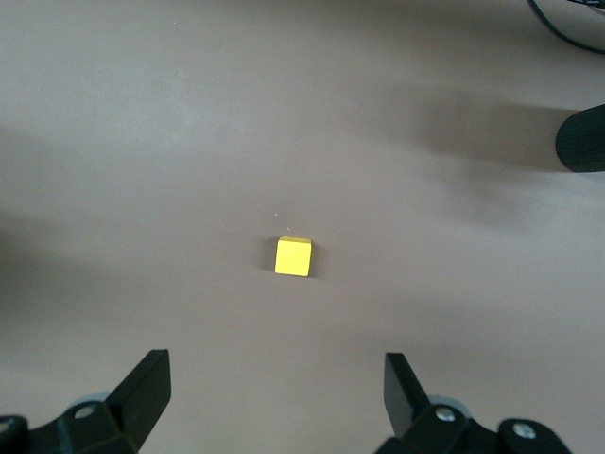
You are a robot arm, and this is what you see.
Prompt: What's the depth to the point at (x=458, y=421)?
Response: The distance between the camera and the point at (x=458, y=421) comes out to 0.101 meters.

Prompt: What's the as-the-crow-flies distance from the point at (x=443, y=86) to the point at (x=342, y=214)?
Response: Going straight from the point at (x=443, y=86) to the point at (x=342, y=214) covers 0.249 meters.

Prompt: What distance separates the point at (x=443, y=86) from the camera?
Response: Seen from the camera, the point at (x=443, y=86) lies at a depth of 0.557 meters.

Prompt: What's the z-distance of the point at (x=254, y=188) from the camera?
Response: From the look of it, the point at (x=254, y=188) is 0.577 meters from the camera.

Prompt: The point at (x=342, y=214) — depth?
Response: The point at (x=342, y=214) is at a depth of 0.581 meters.

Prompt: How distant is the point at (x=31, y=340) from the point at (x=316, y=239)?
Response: The actual distance between the point at (x=316, y=239) and the point at (x=31, y=340) is close to 0.507 meters.

